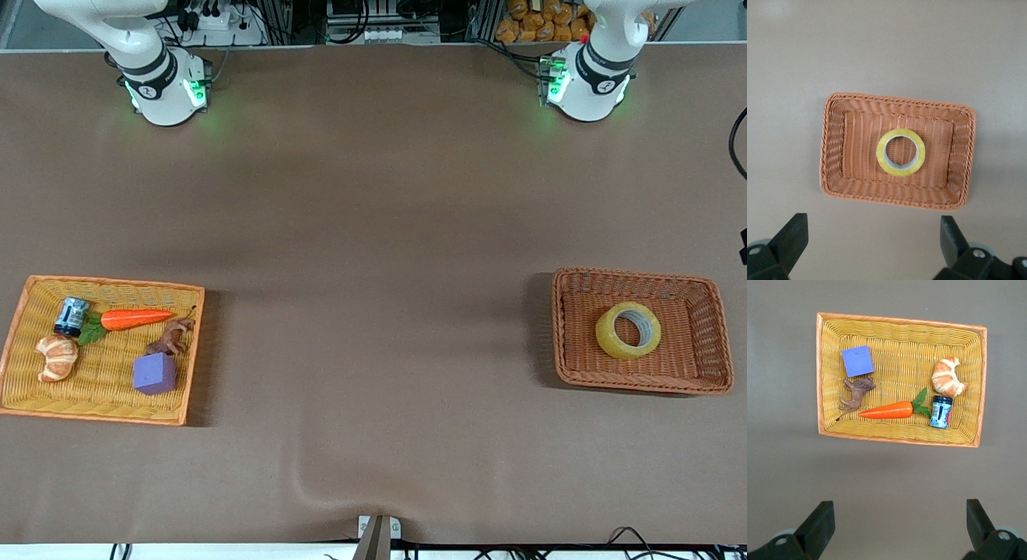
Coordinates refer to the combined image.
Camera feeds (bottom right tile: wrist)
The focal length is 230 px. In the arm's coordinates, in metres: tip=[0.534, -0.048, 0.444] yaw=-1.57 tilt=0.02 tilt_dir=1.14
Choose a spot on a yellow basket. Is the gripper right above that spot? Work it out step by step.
Yellow basket: at (900, 435)
Where the gripper would land: (914, 426)
Offset right in the picture ≈ -0.033 m
Offset up in the picture ≈ -0.018 m
Picture right, in the arm's axes = (cos(yaw), sin(yaw)) = (cos(-1.57), sin(-1.57)) = (0.001, -1.000)
Picture up, in the arm's axes = (-sin(yaw), cos(yaw)) = (1.000, 0.001)
Move = offset right · picture right + offset up · picture up = -0.033 · (0.001, -1.000) + (-0.018) · (1.000, 0.001) = (-0.018, 0.033) m
New position = tip + move = (0.534, -0.048) + (-0.018, 0.033) = (0.516, -0.015) m
Distance to move = √((-0.018)² + 0.033²) = 0.038 m
Lined up (within 0.02 m)? 0.038 ≥ 0.02, so no
